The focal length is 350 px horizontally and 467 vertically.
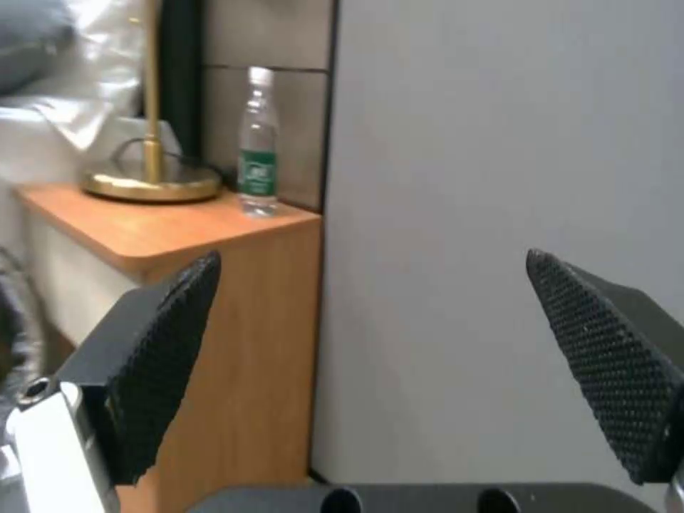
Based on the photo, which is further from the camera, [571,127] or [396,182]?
[396,182]

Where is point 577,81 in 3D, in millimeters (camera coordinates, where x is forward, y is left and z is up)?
(391, -267, 148)

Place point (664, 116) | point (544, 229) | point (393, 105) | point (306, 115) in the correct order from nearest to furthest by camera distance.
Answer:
1. point (664, 116)
2. point (544, 229)
3. point (393, 105)
4. point (306, 115)

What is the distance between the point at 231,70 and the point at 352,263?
41.5cm

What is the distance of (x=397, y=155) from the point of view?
0.541 m

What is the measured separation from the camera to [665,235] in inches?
14.36

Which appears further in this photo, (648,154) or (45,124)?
(45,124)

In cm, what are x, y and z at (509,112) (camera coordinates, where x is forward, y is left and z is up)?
(43.8, -21.2, 13.6)

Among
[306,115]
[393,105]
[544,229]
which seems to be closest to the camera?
[544,229]

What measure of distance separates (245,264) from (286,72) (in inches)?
11.94

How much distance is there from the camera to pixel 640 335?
75 mm

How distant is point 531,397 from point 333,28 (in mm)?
522

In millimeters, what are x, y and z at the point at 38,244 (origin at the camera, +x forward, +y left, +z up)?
(548, 487, 12)

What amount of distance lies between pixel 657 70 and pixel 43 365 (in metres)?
0.954

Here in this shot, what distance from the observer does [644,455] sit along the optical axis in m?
0.074

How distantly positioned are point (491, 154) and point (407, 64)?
16.0 centimetres

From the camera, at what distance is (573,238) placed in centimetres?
41.5

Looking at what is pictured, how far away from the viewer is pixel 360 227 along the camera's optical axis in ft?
1.953

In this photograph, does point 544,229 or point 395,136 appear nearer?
point 544,229

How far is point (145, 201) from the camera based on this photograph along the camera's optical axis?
1.884 ft

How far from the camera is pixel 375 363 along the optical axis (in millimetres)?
611

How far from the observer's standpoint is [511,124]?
440mm

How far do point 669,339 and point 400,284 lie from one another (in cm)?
48.8
